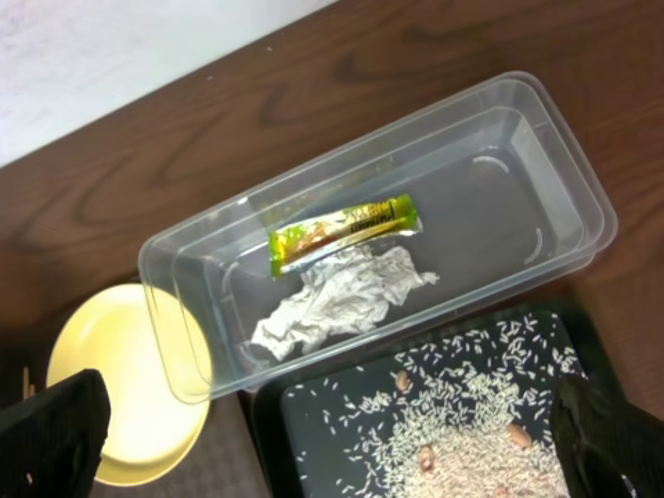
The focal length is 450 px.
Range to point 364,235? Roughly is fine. 0.39 meters
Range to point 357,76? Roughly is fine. 0.44 meters
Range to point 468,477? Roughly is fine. 0.35 meters
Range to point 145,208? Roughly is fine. 0.48 meters
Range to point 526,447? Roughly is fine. 0.35 meters
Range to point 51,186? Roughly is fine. 0.52 meters
